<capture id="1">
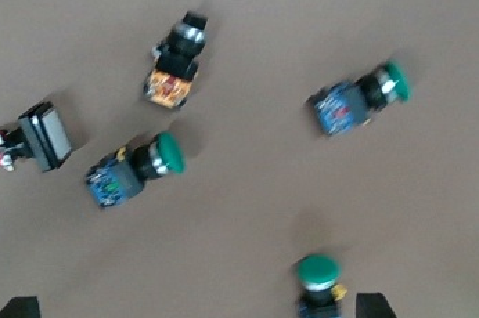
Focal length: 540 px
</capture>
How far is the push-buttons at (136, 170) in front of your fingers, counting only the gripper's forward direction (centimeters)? 28.2 cm.
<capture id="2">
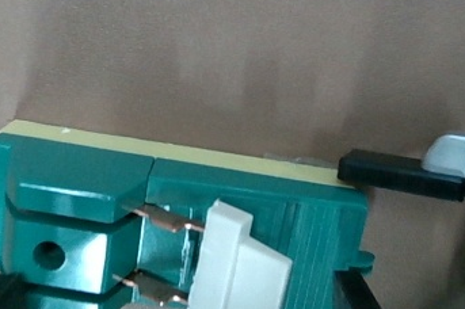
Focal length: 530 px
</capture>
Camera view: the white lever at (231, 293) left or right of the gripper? Right.
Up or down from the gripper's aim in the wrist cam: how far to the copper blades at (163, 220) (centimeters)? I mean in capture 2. 2.5 cm up.
